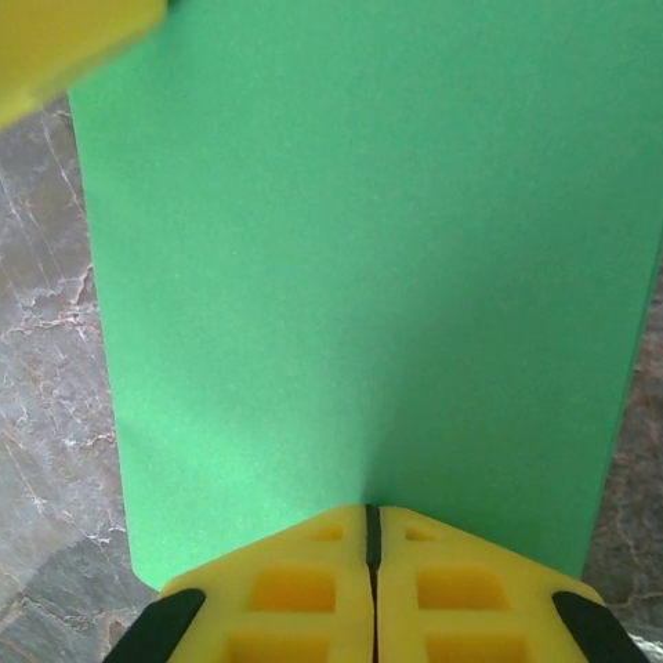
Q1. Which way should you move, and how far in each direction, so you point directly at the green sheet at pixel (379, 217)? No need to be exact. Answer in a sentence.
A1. Move 0 centimeters left and 5 centimeters up to align with the green sheet.

